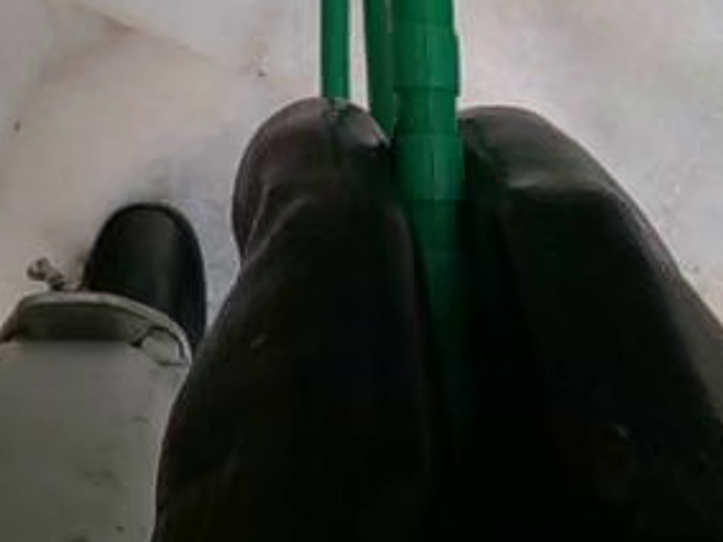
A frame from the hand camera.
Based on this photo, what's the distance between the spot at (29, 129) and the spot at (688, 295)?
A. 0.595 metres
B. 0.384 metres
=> A
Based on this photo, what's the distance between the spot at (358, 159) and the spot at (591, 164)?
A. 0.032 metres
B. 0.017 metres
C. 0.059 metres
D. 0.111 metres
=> B
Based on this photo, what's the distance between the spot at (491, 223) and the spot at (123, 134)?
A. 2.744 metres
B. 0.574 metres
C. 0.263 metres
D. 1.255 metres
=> B
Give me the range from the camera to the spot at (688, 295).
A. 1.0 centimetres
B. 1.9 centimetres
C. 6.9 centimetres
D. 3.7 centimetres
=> C
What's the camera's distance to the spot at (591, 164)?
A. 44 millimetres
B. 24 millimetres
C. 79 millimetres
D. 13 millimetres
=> C
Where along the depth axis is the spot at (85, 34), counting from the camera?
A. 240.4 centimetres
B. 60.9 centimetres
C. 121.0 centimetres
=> B
